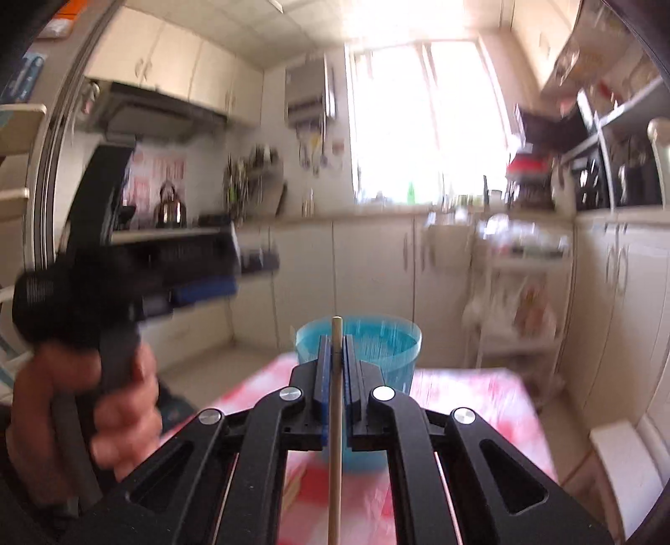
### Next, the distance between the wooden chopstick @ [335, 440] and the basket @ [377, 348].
Around 22.3 cm

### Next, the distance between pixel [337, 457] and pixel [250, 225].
Around 141.6 cm

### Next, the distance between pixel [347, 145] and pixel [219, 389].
Around 170.6 cm

